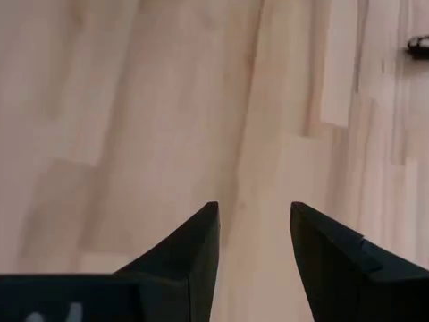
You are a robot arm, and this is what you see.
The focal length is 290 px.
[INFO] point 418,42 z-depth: 38.5 cm
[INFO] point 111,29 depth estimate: 29.9 cm
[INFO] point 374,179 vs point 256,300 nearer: point 256,300
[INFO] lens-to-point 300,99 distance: 33.9 cm
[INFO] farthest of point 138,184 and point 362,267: point 138,184
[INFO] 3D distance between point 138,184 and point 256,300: 16.7 cm
